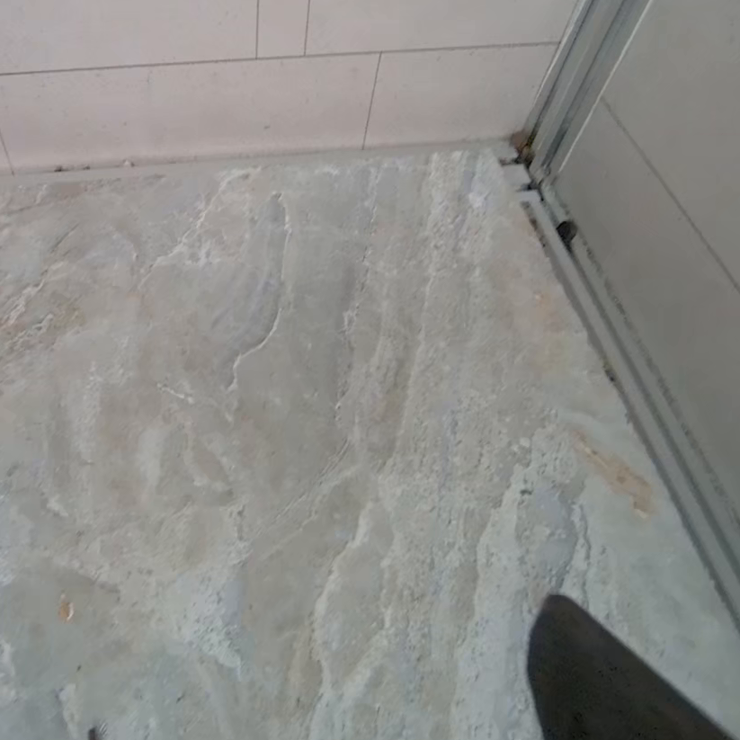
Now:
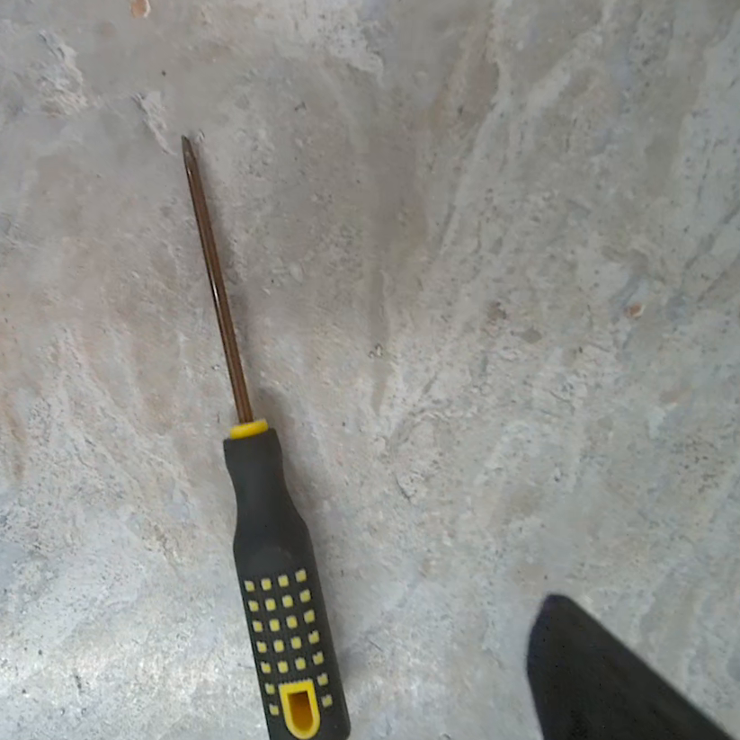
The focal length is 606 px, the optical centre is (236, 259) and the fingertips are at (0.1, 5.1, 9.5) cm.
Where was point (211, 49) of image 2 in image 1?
[117, 647]
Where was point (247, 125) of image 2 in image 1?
[141, 715]
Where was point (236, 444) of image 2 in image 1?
out of view
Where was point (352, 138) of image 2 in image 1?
[221, 726]
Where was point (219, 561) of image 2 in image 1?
out of view
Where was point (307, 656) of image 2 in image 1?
out of view
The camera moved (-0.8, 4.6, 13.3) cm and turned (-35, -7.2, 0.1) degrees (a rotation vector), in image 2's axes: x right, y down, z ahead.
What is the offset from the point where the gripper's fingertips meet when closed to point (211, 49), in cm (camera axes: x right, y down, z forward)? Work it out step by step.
In image 1: (117, 647)
Lens distortion: small, but non-square pixels can throw off triangulation
Depth by eye ~ 22.4 cm
Right of the camera ~ -0.9 cm
Down from the camera ~ -7.2 cm
From the fingertips = (right, down, depth) - fingertips = (-0.9, -7.2, 22.4) - (0.1, 5.1, 9.5) = (-1.0, -12.3, 12.9) cm
If I closed now, would that point be between the fingertips? no
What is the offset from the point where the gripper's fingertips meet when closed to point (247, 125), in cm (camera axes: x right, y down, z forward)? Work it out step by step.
In image 1: (141, 715)
Lens distortion: small, but non-square pixels can throw off triangulation
Depth by eye ~ 22.0 cm
Right of the camera ~ 0.4 cm
Down from the camera ~ -4.5 cm
From the fingertips = (right, down, depth) - fingertips = (0.4, -4.5, 22.0) - (0.1, 5.1, 9.5) = (0.3, -9.6, 12.5) cm
If I closed now, would that point be between the fingertips? no
